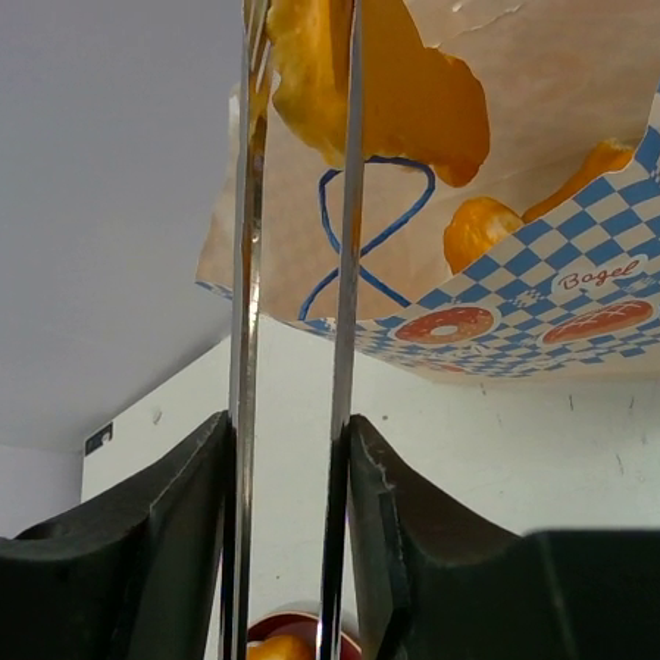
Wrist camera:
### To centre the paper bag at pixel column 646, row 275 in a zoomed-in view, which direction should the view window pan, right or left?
right

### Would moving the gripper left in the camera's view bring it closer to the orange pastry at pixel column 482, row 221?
no

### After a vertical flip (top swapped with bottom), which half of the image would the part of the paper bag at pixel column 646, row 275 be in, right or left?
right

